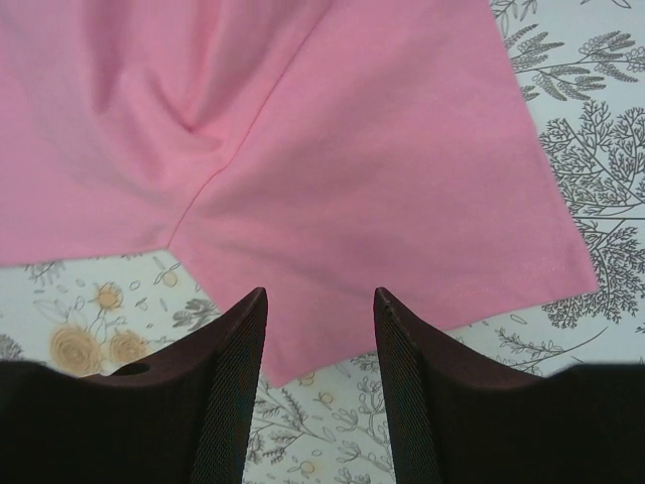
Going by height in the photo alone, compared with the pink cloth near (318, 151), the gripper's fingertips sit lower.
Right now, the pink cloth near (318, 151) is 8.5cm from the gripper tips.
